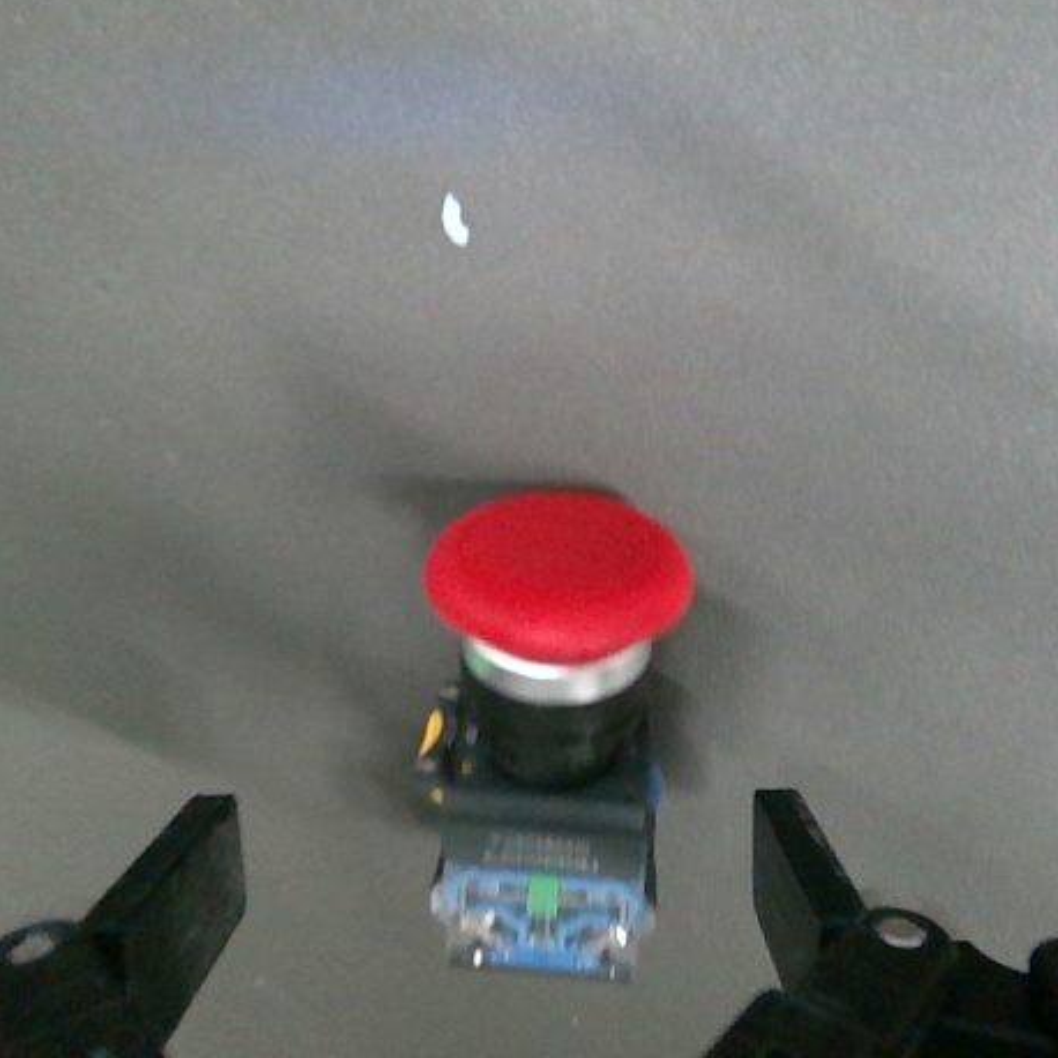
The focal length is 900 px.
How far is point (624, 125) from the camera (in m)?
0.120
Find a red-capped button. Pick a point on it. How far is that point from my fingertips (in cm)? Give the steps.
Where the fingertips would meet: pixel (500, 852), depth ~ 16.4 cm
Red-capped button: pixel (562, 578), depth ~ 12.4 cm
Forward = object depth - fingertip depth = 12.4 - 16.4 = -4.0 cm
Right of the fingertips ~ 1.1 cm
Down from the fingertips ~ -5.3 cm
Straight-line distance = sqrt(forward**2 + right**2 + down**2) = sqrt((-4.0)**2 + 1.1**2 + (-5.3)**2) = 6.7 cm
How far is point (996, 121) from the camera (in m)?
0.116
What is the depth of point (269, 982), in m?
0.197
